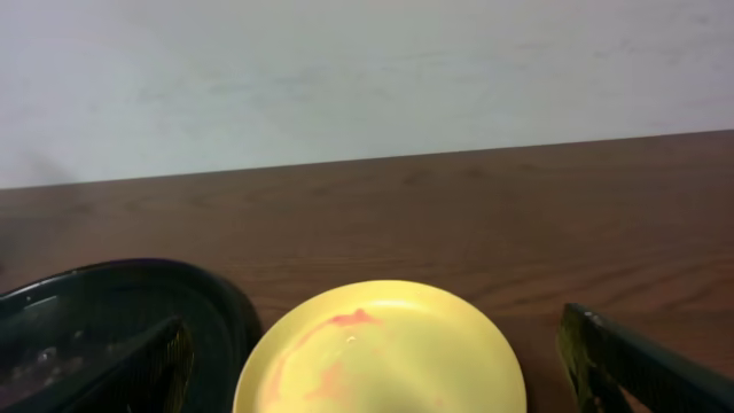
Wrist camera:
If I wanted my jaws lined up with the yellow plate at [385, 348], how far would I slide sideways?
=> Right by 1.6 centimeters.
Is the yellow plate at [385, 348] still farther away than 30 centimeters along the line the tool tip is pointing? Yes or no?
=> No.
